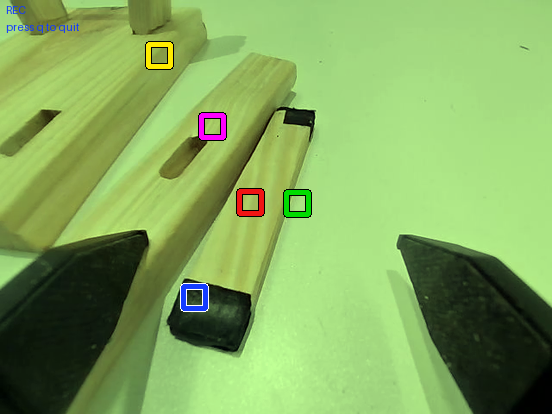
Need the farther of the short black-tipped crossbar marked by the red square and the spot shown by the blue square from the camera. short black-tipped crossbar marked by the red square
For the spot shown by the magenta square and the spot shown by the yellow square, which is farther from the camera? spot shown by the yellow square
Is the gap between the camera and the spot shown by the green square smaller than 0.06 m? no
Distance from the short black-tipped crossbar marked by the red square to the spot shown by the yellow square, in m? 0.14
